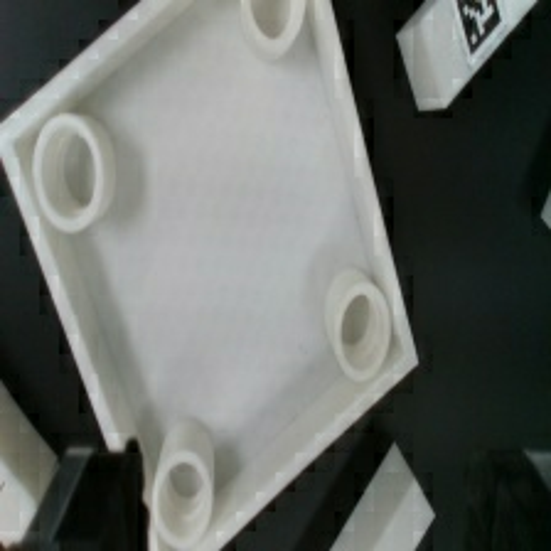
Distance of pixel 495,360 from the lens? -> ~26.9 cm
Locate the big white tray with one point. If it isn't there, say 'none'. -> 222,247
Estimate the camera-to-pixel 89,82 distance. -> ~19.9 cm
